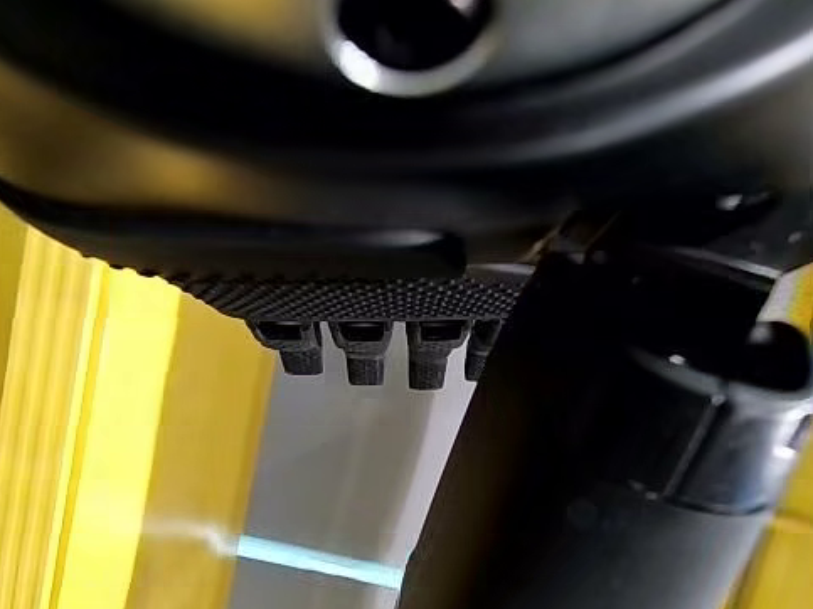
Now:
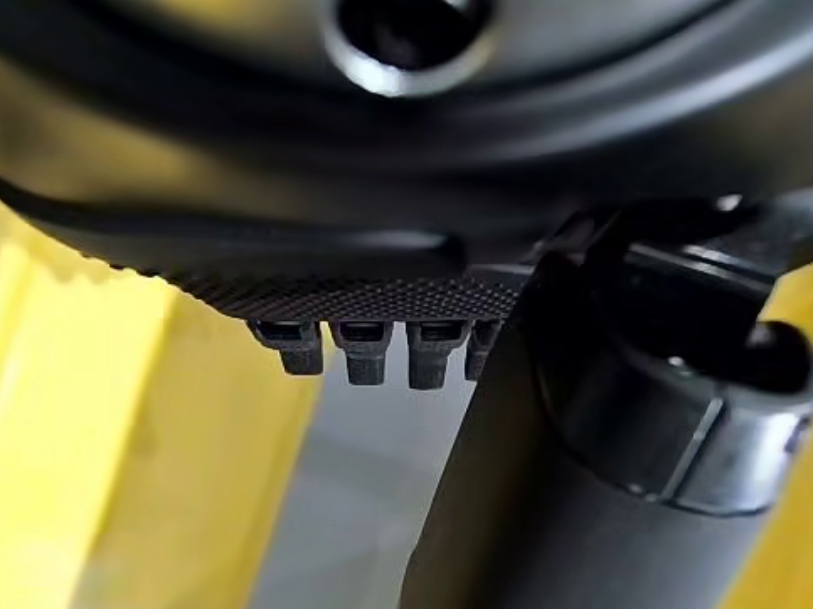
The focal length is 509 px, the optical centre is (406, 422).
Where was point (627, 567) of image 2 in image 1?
on the gripper
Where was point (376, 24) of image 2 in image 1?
on the gripper
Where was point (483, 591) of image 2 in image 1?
on the gripper
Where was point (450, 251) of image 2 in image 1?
on the gripper
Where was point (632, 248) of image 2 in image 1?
on the gripper
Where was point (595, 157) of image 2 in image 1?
on the gripper
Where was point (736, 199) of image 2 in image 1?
on the gripper
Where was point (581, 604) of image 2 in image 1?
on the gripper
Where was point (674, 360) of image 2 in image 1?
on the gripper
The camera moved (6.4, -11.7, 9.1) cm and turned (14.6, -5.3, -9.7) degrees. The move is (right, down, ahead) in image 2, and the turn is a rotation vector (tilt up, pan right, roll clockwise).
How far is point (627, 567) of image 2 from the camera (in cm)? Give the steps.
In image 1: it moves with the camera, so can't triangulate
Depth ≈ 6.1 cm
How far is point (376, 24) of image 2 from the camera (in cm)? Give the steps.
In image 1: it moves with the camera, so can't triangulate
Depth ≈ 4.0 cm
